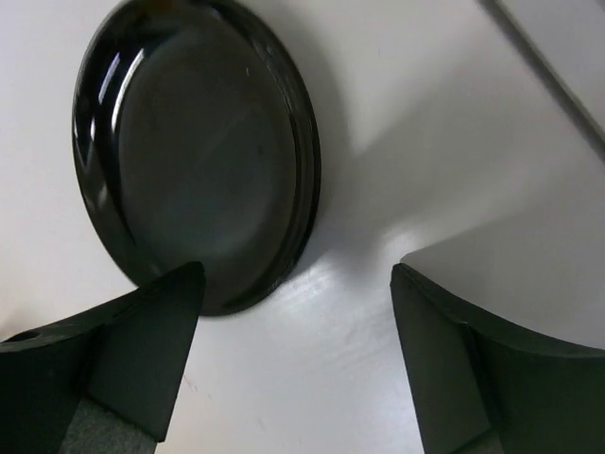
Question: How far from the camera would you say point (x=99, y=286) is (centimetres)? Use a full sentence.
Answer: Point (x=99, y=286) has a depth from the camera of 24.8 cm.

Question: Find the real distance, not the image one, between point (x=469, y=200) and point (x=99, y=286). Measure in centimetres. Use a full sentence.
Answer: As the crow flies, point (x=469, y=200) to point (x=99, y=286) is 23.6 cm.

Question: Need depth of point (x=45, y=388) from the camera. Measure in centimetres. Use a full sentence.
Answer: The range from the camera to point (x=45, y=388) is 6.2 cm.

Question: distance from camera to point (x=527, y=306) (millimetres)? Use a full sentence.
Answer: The distance between the lens and point (x=527, y=306) is 129 mm.

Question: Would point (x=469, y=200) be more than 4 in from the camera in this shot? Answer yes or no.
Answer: yes

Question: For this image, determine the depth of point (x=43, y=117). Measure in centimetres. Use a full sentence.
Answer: The depth of point (x=43, y=117) is 23.9 cm.

